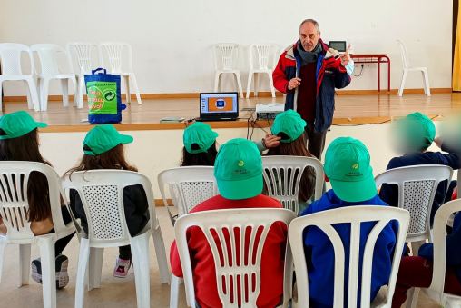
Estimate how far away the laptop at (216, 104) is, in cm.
487.1
